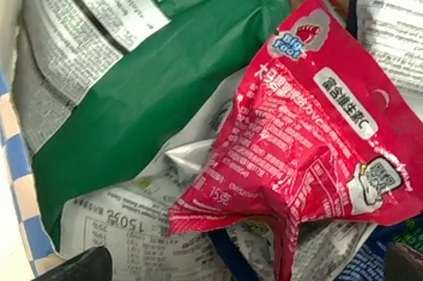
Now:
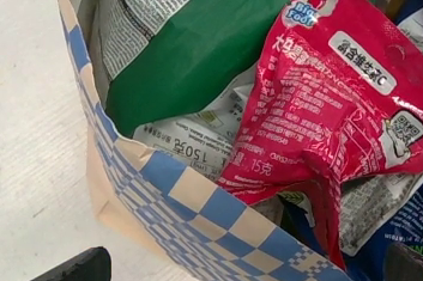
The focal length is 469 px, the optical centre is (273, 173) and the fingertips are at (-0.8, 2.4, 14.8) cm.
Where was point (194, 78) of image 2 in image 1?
[123, 145]
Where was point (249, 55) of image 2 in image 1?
[180, 118]
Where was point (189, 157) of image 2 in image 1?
[125, 228]
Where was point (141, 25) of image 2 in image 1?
[62, 96]
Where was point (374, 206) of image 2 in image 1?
[321, 262]
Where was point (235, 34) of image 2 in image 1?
[162, 98]
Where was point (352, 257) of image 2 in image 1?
out of view
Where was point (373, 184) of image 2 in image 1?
[319, 240]
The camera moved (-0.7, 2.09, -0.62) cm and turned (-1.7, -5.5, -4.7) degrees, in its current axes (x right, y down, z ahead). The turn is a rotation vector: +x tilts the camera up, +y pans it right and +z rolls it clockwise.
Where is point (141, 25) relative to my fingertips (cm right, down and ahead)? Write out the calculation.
Same point in image 1: (62, 96)
Lens distortion: small
Corrected for the turn = (62, 96) rotated by (1.7, 5.5, 4.7) degrees = (120, 70)
Parallax in y = 70 - 25 = 45 px
Pixels from centre = 70 - 173 = -103 px
Depth = (focal length * move down - pixels from centre * move ahead) / parallax = (469 * 2.09 - (-103) * (-0.62)) / 45 = (980.21 - 63.86) / 45 = 916.35 / 45 = 20.4 cm
Right of the camera = (x - centre x) * depth / focal length = (141 - 273) * 20.4 / 469 = -5.7 cm
Down from the camera = (y - centre y) * depth / focal length = (25 - 173) * 20.4 / 469 = -6.4 cm
From the fingertips = (right, down, depth) - fingertips = (-5.7, -6.4, 20.4) - (-0.8, 2.4, 14.8) = (-4.9, -8.8, 5.6) cm
Would the fingertips close on that exact spot? no
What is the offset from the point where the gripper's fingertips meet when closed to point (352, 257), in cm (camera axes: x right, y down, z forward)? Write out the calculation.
Same point in image 1: out of view, so can't triangulate
Estimated depth: about 21.2 cm
Right of the camera = (x - centre x) * depth / focal length = (352 - 273) * 21.2 / 469 = 3.6 cm
Down from the camera = (y - centre y) * depth / focal length = (257 - 173) * 21.2 / 469 = 3.8 cm
From the fingertips = (right, down, depth) - fingertips = (3.6, 3.8, 21.2) - (-0.8, 2.4, 14.8) = (4.4, 1.4, 6.4) cm
Would the fingertips close on that exact spot? no
